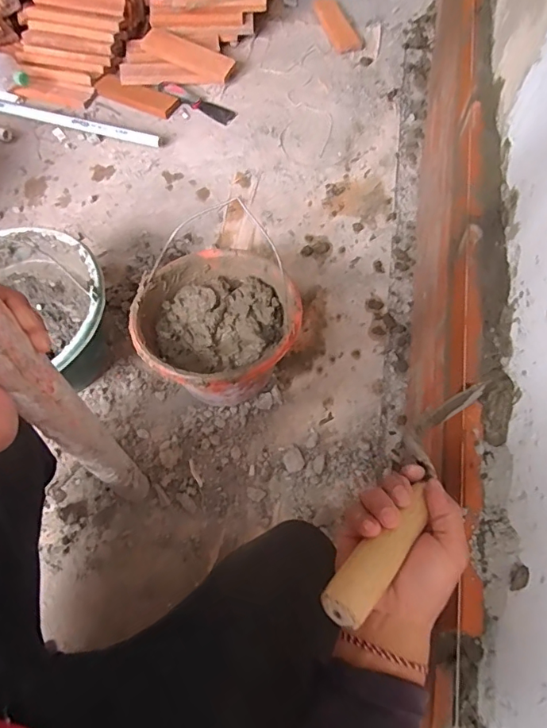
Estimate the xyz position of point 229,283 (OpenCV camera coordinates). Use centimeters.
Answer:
(-7.3, -13.3, 78.0)

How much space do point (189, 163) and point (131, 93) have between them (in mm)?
297

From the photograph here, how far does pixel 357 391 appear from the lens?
2.673ft

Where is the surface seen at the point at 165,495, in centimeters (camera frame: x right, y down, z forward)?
(-16.8, 20.5, 72.7)

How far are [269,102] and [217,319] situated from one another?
72.4cm

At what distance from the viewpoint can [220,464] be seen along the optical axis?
0.75 metres

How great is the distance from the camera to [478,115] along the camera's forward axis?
2.363ft

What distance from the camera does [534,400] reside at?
1.476 feet

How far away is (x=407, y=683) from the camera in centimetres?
30.8

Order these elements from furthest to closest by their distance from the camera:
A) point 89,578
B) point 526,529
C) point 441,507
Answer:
point 89,578 > point 526,529 > point 441,507

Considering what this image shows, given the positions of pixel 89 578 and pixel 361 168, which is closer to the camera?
pixel 89 578

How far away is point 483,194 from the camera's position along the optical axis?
0.64 metres

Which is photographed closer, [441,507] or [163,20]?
[441,507]

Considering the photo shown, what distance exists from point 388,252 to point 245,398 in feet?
1.42

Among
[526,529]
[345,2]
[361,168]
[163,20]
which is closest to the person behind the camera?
[526,529]

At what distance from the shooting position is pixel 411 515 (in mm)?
355

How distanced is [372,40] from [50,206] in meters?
0.95

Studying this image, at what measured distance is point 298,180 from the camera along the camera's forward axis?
3.441 feet

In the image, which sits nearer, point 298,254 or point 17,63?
point 298,254

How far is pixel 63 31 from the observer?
3.895 ft

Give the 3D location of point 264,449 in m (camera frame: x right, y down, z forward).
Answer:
(-0.015, 0.140, 0.766)

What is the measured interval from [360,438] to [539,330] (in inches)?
14.13

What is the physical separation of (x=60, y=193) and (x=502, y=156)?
866 millimetres
